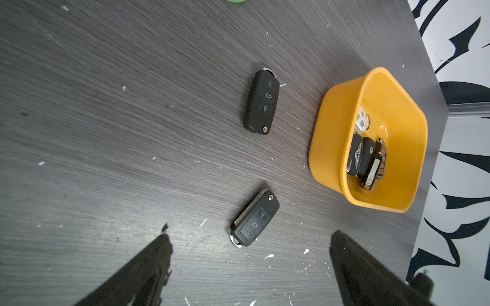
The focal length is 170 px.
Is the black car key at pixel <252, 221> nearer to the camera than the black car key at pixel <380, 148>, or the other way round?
the black car key at pixel <252, 221>
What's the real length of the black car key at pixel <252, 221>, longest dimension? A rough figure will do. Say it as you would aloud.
seven centimetres
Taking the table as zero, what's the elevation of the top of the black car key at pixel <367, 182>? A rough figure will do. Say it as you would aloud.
three centimetres
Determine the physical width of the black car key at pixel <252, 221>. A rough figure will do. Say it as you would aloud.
three centimetres
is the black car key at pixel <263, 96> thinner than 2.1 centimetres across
no
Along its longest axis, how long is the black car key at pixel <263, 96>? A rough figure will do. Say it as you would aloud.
seven centimetres
